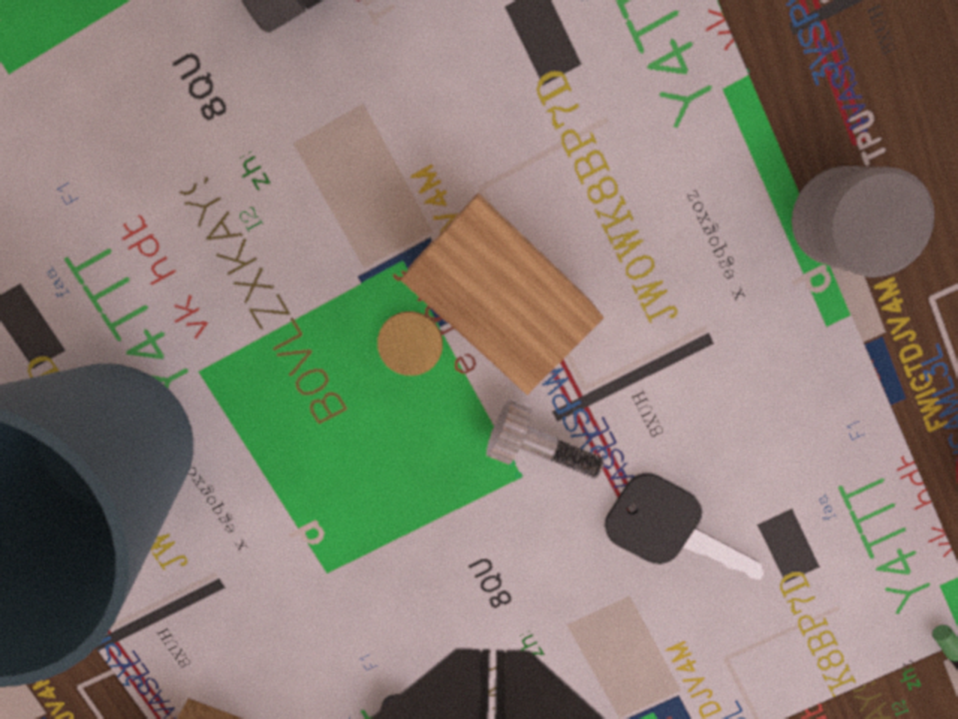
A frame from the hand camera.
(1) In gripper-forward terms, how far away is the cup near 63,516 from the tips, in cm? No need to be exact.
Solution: 11 cm
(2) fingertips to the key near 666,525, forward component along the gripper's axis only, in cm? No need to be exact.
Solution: 12 cm
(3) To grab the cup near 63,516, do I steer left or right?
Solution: left
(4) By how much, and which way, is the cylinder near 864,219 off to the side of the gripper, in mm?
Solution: right 100 mm
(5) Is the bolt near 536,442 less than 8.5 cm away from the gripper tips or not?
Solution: no
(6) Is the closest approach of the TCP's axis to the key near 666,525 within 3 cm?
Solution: no
